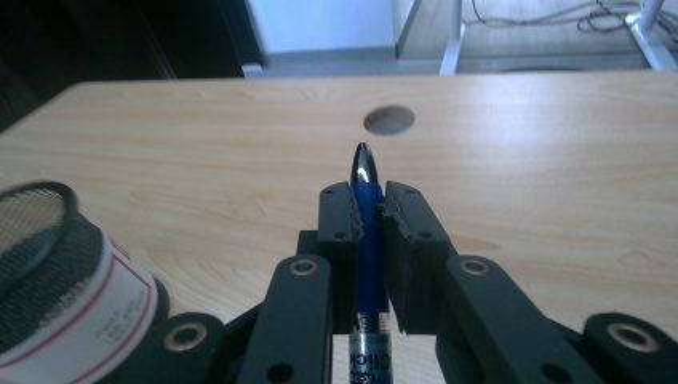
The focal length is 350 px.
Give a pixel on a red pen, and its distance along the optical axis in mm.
not in this picture

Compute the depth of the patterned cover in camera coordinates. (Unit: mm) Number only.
not in this picture

